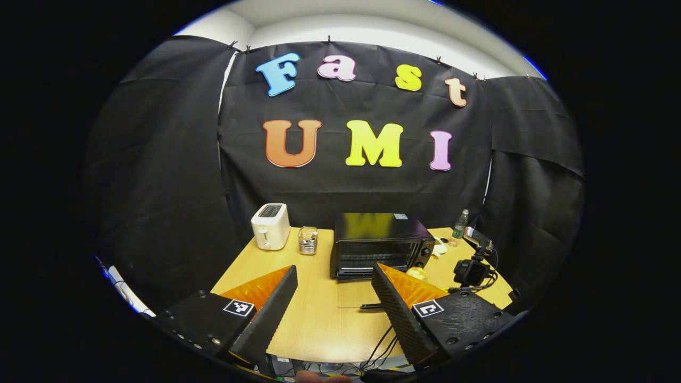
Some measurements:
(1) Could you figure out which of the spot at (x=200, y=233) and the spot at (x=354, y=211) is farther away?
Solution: spot at (x=354, y=211)
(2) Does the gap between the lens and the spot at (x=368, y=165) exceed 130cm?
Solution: No
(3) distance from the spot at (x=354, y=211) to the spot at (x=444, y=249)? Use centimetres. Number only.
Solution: 54.5
